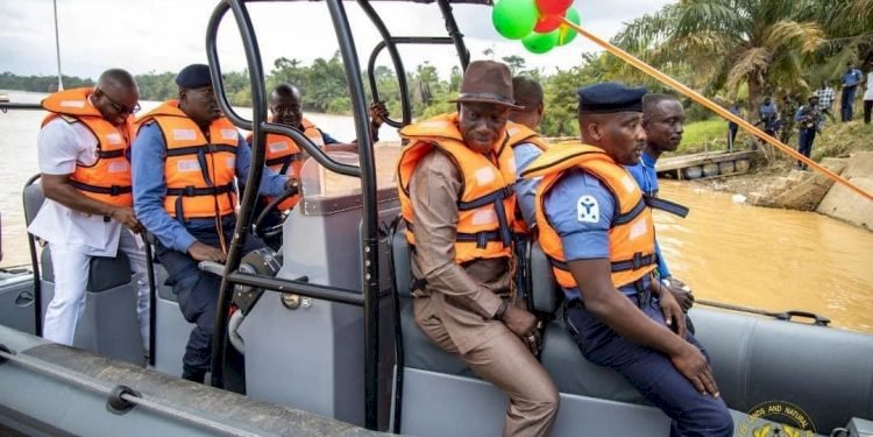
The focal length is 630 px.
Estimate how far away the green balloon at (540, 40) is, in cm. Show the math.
Opposite edges: (521, 42), (559, 39)
Real span ≈ 20.5 cm
Span in pixels = √((559 − 521)² + (42 − 39)²) = 38 px
Distance = focal length × real span / span in pixels = 630 × 20.5 / 38 = 339.9 cm
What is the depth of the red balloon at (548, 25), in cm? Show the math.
Opposite edges: (535, 24), (562, 24)
Real span ≈ 12.4 cm
Span in pixels = 562 − 535 = 27 px
Distance = focal length × real span / span in pixels = 630 × 12.4 / 27 = 289.3 cm
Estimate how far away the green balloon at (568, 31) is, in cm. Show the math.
Opposite edges: (575, 8), (558, 46)
Real span ≈ 22.7 cm
Span in pixels = √((575 − 558)² + (46 − 8)²) = 42 px
Distance = focal length × real span / span in pixels = 630 × 22.7 / 42 = 340.5 cm
